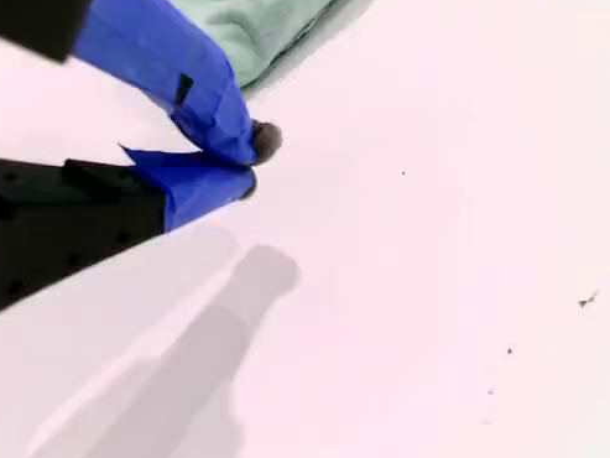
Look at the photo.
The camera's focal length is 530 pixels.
am i right that pixel x=306, y=211 is further from camera than pixel x=147, y=393
Answer yes or no.
Yes.

Pixel x=182, y=307 and pixel x=438, y=344: distance? Report lengths in mm.
79 millimetres.

Can you tell how far pixel x=285, y=317 is from the camera? Report lengths in mm.
147 millimetres.

How far does the camera sit from pixel x=305, y=341? Report lengths in mm.
140 millimetres.

